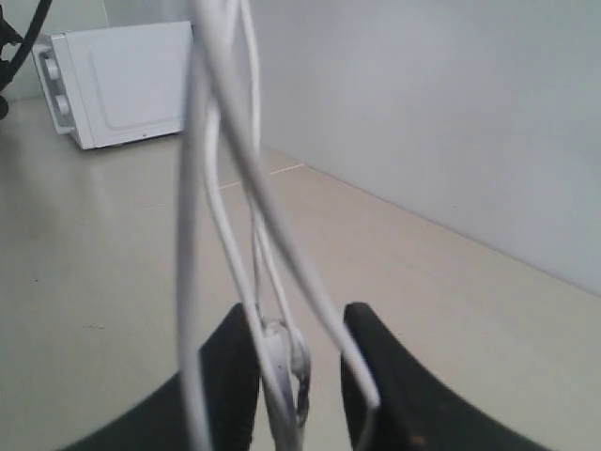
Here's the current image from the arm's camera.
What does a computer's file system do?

It organises how files are stored and found on a drive.

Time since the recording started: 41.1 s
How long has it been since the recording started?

It has been 41.1 seconds since the recording started.

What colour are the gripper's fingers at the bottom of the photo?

The gripper's fingers are black.

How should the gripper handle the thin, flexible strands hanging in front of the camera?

Hold them gently and move slowly so they don't swing, tangle or snag.

which is deeper the white box-shaped appliance at (123, 81) or the spot at pixel (493, 197)

the white box-shaped appliance at (123, 81)

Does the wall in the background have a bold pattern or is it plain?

The wall is plain, with no bold pattern.

